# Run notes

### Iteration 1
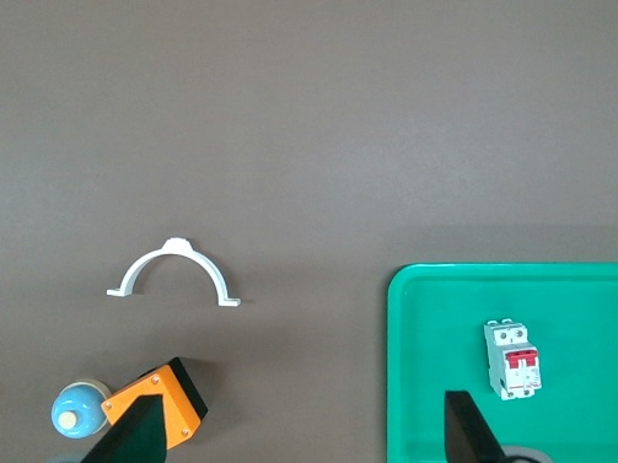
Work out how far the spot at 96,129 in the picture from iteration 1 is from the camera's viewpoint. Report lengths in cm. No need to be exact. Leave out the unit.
57
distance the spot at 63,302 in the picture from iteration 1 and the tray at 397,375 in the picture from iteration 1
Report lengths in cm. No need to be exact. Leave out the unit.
40

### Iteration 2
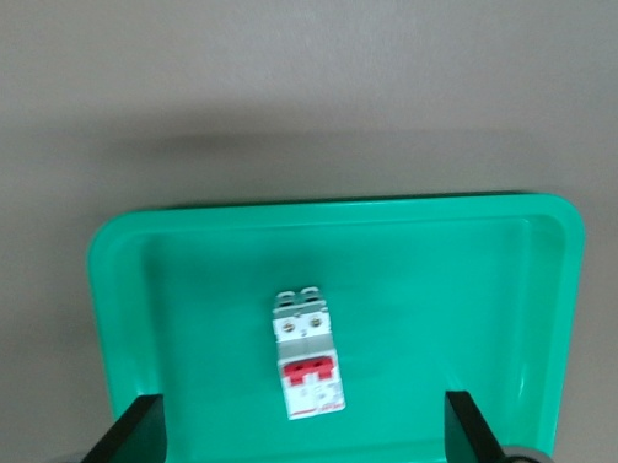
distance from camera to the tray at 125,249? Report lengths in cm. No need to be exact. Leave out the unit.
31
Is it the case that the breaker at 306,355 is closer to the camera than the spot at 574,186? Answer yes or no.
Yes
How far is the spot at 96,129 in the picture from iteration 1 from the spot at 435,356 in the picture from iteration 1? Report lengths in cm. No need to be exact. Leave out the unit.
48

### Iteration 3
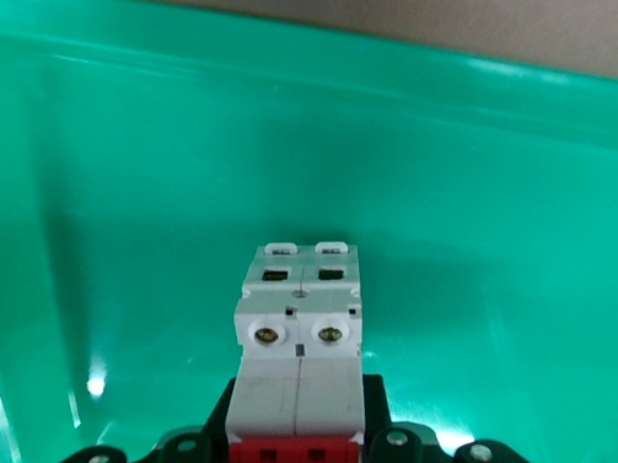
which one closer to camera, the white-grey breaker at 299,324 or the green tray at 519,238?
white-grey breaker
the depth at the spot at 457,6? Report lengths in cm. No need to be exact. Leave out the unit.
14
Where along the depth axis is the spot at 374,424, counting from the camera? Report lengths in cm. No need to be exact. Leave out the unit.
13

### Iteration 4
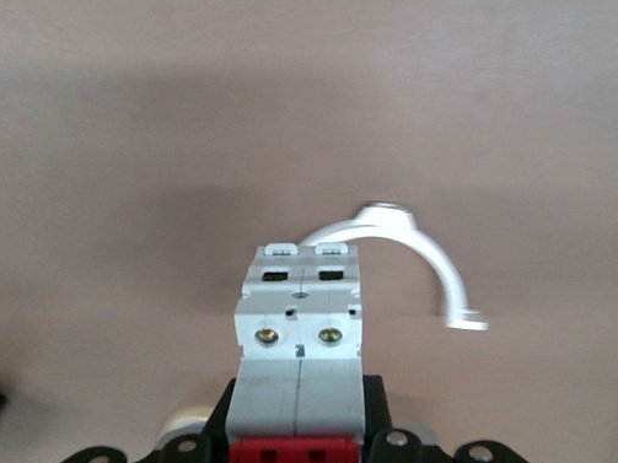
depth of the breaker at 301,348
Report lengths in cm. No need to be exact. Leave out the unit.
14
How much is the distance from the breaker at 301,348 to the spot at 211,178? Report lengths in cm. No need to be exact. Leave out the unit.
19
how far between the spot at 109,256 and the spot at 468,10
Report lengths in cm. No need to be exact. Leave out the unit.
27
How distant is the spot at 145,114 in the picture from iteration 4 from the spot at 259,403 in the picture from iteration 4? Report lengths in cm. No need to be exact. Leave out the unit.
22
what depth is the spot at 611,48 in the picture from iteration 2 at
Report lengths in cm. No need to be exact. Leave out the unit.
31
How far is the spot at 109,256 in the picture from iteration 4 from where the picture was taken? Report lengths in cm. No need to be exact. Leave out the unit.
32
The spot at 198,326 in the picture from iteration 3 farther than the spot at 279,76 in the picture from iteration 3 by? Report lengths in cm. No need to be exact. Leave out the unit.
8
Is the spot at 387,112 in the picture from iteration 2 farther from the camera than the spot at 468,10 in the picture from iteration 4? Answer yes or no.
Yes
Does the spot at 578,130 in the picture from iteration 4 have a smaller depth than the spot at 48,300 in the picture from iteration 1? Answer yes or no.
Yes
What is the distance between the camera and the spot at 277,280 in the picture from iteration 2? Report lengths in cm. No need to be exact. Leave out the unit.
34
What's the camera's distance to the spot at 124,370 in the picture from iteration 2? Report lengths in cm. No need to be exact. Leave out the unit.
32
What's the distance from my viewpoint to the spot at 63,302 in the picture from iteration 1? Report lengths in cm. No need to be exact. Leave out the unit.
58
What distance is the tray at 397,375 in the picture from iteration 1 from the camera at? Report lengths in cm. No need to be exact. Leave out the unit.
52
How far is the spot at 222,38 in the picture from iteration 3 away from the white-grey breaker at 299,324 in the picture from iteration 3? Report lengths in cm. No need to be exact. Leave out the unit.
8
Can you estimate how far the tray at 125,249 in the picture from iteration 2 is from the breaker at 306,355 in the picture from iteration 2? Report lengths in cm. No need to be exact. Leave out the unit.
13
